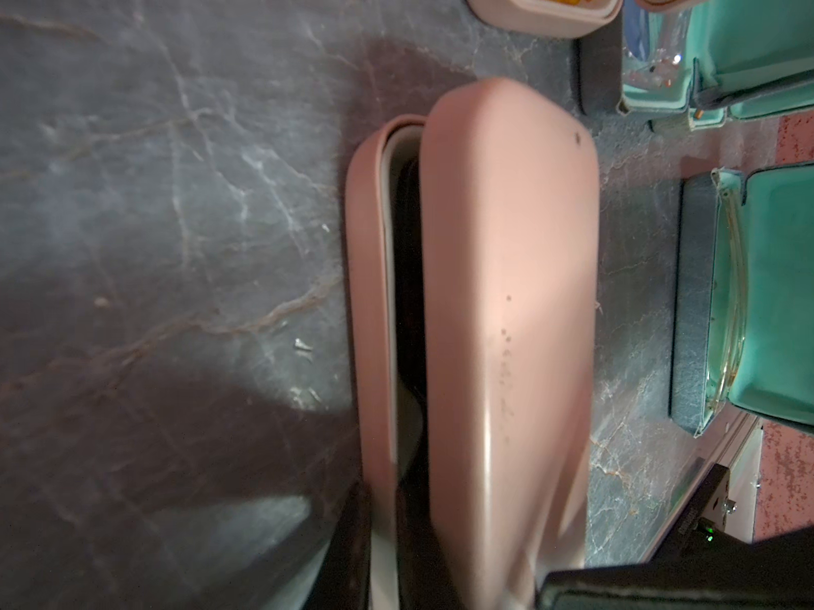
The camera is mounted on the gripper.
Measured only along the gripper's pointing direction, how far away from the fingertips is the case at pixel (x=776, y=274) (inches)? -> approximately 6.1in
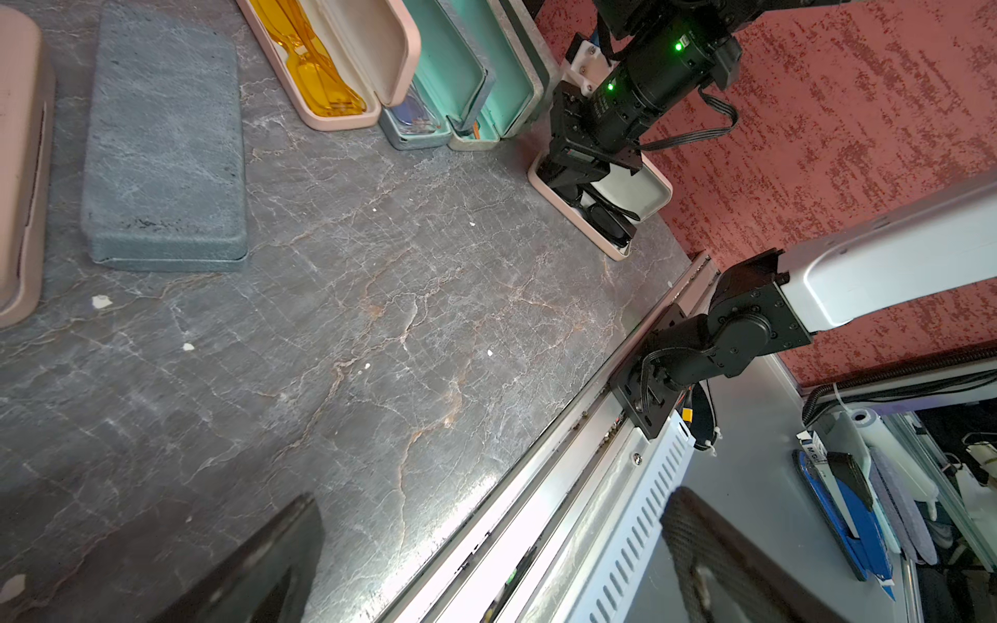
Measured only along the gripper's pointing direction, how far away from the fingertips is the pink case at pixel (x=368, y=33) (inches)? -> approximately 13.1in
